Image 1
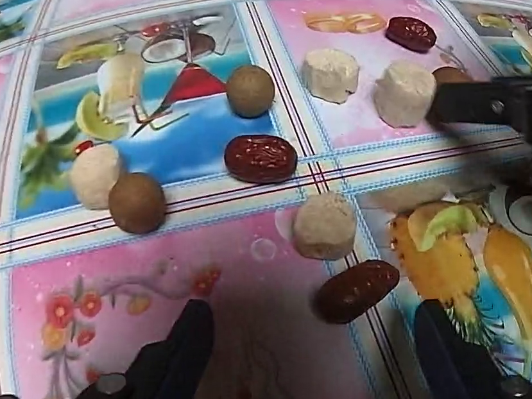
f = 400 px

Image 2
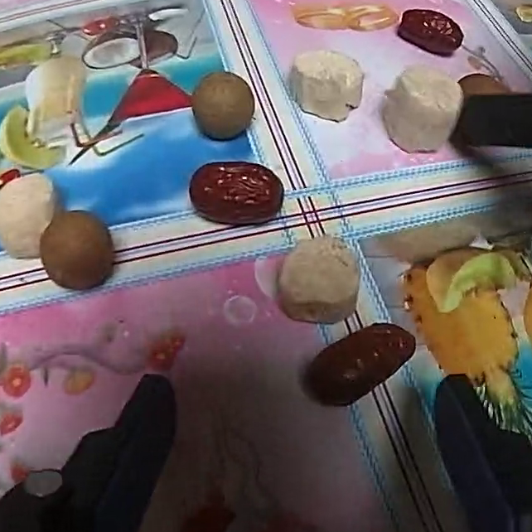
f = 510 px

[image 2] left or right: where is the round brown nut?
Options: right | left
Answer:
left
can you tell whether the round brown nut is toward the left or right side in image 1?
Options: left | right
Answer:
left
